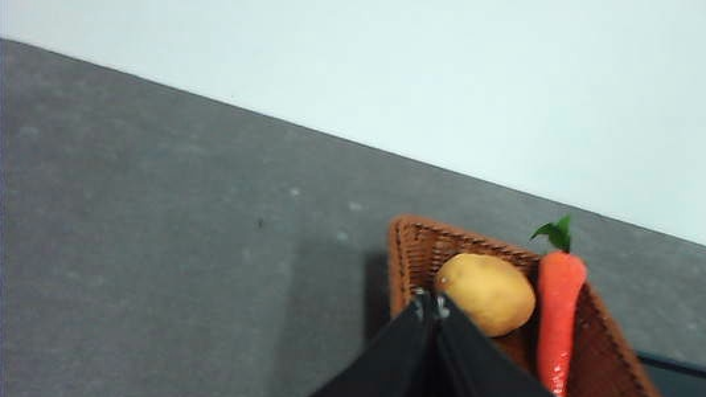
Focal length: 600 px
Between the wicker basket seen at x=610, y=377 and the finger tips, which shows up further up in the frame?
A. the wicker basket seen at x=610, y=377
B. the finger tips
B
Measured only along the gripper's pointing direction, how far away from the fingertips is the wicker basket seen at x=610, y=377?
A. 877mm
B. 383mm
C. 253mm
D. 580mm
C
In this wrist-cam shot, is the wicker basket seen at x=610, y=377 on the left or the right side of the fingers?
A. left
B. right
B
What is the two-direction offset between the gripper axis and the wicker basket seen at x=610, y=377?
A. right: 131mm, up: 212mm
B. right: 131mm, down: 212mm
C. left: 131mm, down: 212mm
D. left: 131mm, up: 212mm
B
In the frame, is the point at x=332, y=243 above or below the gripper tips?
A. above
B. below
A
